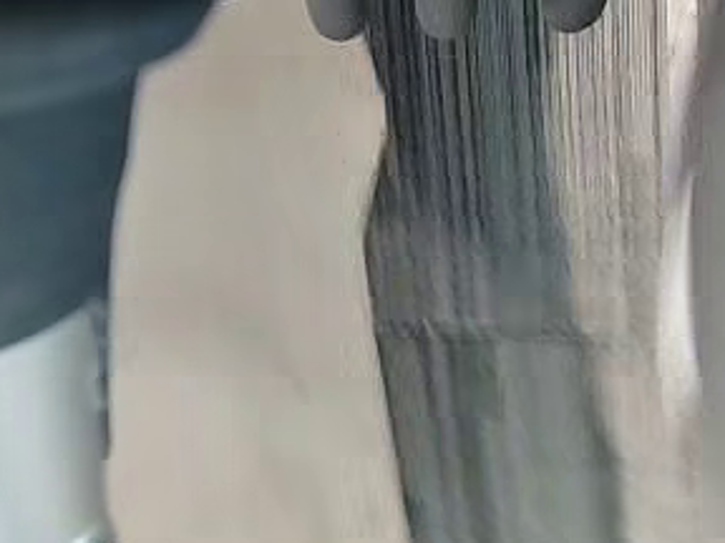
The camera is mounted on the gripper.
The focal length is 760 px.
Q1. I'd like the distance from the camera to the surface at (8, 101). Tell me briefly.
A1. The surface at (8, 101) sits about 2.4 inches away.

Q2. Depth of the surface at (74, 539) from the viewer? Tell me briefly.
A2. Estimated at 3.6 inches.

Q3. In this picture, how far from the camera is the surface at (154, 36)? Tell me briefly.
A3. Around 2.6 inches.

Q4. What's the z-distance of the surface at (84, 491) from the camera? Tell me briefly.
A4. 3.5 inches from the camera.

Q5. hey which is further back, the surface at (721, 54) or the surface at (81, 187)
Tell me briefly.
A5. The surface at (721, 54) sits farther back.

